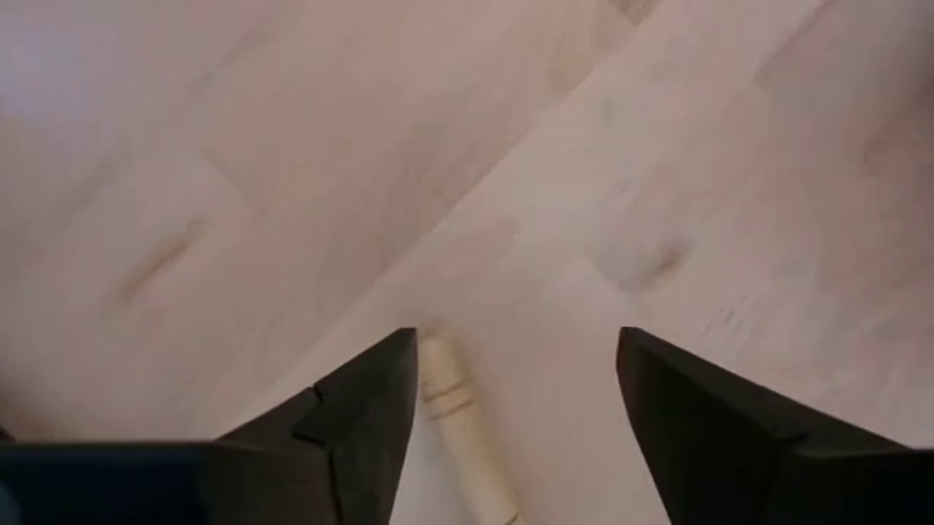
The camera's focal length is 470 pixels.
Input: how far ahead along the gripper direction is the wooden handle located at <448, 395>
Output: About 2.1 inches
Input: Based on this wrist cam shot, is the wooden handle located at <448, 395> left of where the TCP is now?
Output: Yep
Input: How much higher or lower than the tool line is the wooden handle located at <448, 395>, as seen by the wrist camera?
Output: 2.1 inches down
